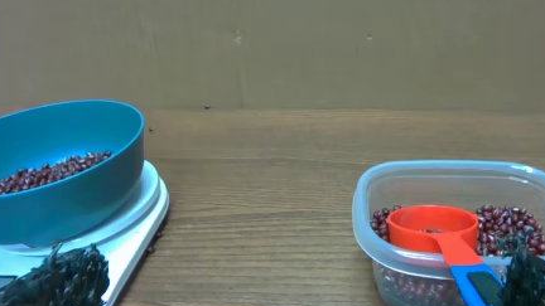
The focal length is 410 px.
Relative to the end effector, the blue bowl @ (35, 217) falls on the left.
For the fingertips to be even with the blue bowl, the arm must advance 16.1 centimeters.
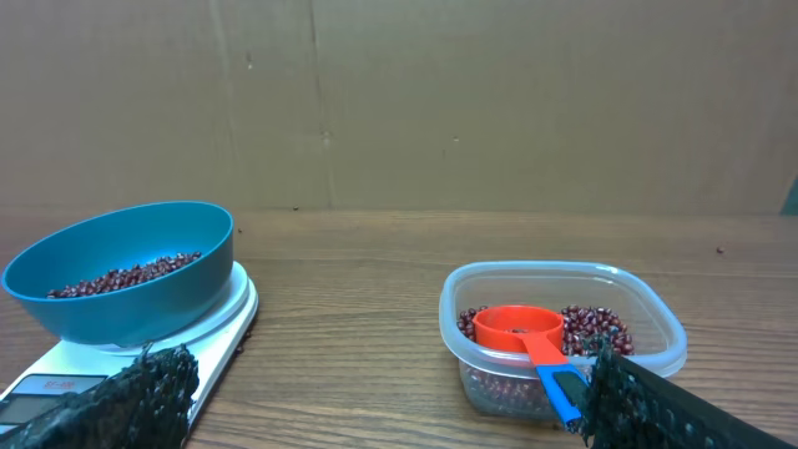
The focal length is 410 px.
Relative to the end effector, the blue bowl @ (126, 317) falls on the left.
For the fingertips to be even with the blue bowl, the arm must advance 16.1 centimeters.
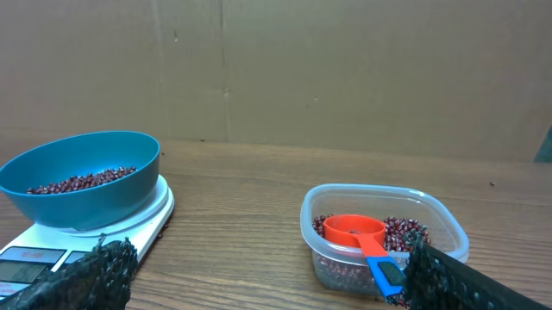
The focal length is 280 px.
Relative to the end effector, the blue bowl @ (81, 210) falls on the left.
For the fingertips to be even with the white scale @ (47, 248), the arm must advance 16.7 centimeters.
